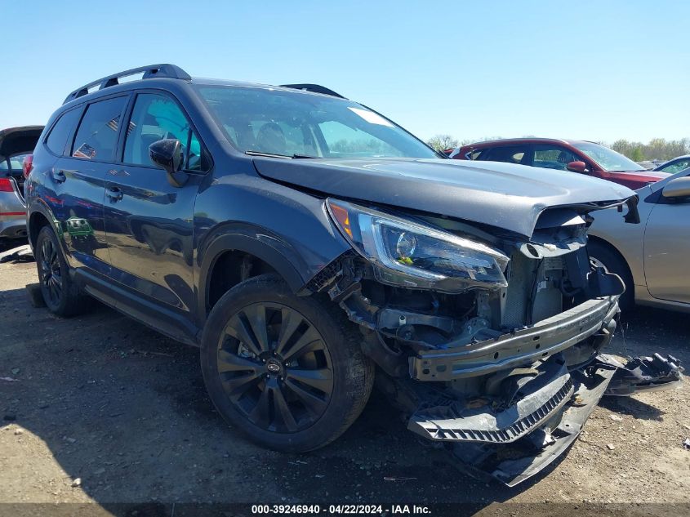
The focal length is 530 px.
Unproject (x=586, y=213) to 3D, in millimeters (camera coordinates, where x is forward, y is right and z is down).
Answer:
(2668, 1221, -227)

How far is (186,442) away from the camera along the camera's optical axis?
9.23 ft

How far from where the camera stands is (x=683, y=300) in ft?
13.9

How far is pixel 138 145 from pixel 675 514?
359cm

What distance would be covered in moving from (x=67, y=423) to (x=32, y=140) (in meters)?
6.79

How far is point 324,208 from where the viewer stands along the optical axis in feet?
7.56

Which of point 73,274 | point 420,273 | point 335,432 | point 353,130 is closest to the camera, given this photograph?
point 420,273

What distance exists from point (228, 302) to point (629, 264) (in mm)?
3475

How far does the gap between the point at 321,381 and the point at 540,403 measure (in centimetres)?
96

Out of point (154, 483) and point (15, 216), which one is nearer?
point (154, 483)

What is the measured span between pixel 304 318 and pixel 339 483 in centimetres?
79

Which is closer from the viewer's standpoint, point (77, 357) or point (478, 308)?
point (478, 308)

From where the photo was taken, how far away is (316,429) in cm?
248

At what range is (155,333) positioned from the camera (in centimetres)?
449

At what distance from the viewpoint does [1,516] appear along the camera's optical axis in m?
2.22

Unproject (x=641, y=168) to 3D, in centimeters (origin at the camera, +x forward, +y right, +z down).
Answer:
(852, 478, -145)

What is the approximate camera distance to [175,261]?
3.02m

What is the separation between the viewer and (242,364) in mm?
2672

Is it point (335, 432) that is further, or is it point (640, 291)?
point (640, 291)

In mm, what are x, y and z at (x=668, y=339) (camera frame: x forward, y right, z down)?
(4434, 2714, 679)

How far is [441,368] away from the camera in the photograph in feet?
6.67

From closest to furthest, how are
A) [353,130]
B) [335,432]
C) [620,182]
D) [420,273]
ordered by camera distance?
1. [420,273]
2. [335,432]
3. [353,130]
4. [620,182]

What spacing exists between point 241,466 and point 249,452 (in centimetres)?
12
